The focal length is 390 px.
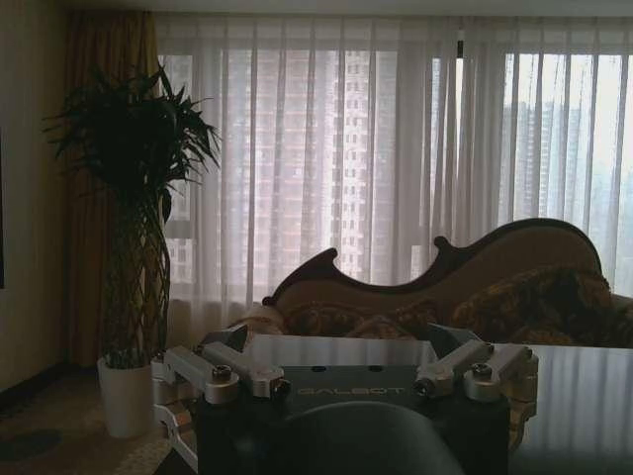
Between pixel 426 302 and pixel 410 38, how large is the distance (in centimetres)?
171.6

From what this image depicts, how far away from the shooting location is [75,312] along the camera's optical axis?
2.40 meters

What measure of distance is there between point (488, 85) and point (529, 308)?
1.54 metres

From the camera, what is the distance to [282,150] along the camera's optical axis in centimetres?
251.1

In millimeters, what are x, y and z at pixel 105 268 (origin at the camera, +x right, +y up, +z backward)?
(-1308, -162, -2391)

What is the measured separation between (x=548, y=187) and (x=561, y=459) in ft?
8.30

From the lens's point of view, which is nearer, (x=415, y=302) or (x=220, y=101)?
(x=415, y=302)

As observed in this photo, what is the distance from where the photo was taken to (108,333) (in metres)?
1.79

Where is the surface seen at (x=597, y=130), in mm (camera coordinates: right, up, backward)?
(1794, 718, -2463)

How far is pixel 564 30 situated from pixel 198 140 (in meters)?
2.38

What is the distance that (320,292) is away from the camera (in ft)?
6.25

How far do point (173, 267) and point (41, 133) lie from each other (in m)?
1.08

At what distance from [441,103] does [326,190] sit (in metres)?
0.92

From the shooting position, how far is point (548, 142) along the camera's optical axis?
2484 mm

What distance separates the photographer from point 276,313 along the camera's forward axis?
1833 mm

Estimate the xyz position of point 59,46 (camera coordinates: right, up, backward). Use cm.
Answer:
(-154.3, 117.9, -231.8)

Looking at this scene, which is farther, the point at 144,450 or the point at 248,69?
the point at 248,69

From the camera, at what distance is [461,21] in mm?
2461

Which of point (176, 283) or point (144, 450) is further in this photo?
point (176, 283)

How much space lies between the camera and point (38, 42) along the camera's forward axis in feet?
7.09

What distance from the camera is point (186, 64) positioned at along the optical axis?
8.211 ft
